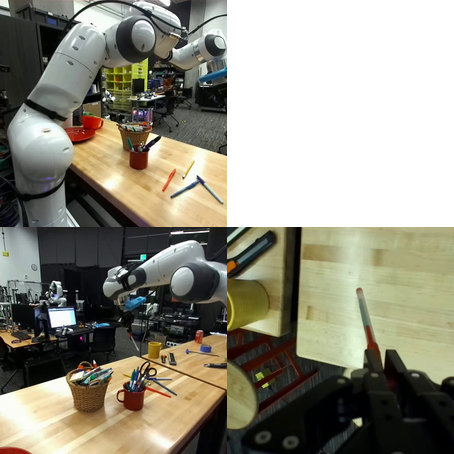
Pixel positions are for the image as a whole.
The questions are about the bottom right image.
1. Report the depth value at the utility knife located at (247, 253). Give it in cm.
Around 42 centimetres.
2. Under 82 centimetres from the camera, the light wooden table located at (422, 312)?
yes
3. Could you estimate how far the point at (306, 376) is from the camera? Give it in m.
About 1.50 metres from the camera.
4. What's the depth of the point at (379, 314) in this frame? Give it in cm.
About 39 centimetres from the camera.
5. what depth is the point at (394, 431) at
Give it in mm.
Depth: 78 millimetres.
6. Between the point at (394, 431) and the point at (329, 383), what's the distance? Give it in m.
About 0.05 metres.
